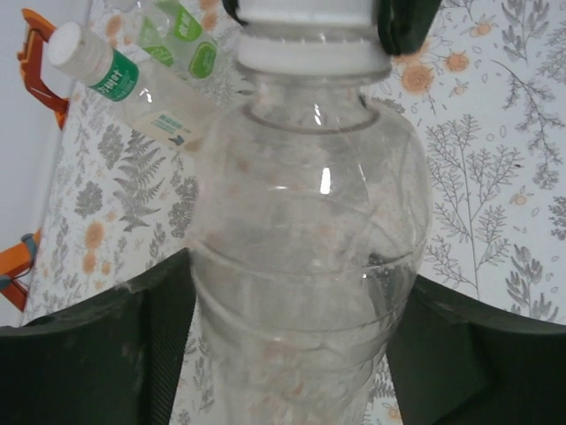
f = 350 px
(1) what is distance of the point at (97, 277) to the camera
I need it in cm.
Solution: About 49.6 centimetres.
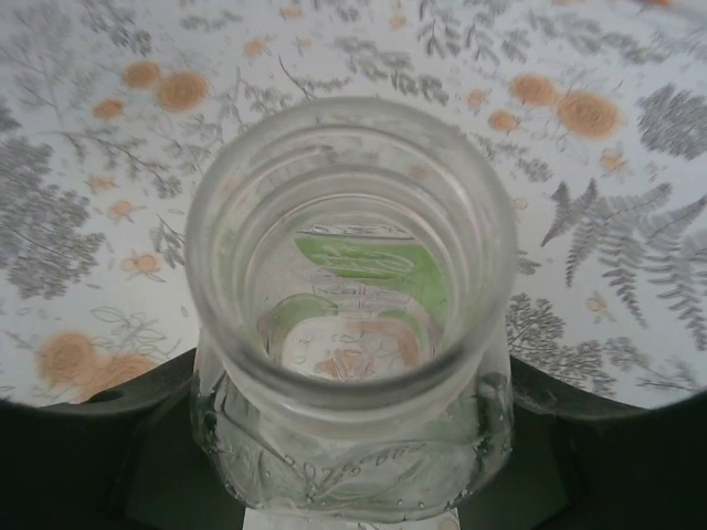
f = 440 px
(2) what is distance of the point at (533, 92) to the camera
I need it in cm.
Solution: About 30.7 centimetres.
